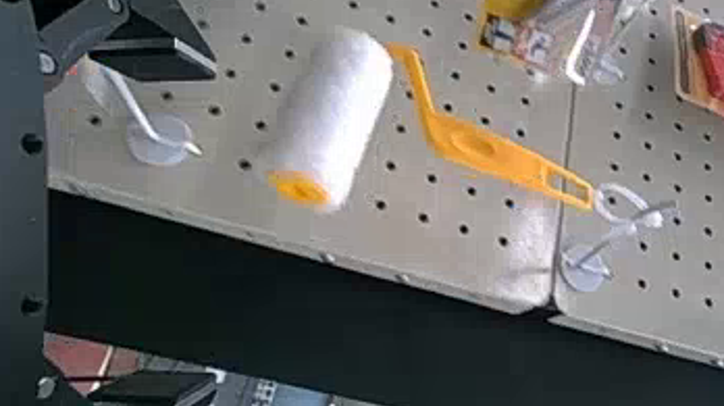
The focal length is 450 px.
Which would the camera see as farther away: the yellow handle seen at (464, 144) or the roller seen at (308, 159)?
the yellow handle
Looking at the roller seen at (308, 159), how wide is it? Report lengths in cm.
3.9 cm
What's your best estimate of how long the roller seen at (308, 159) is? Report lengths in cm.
8.3 cm
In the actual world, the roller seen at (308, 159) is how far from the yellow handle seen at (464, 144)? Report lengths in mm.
77 mm
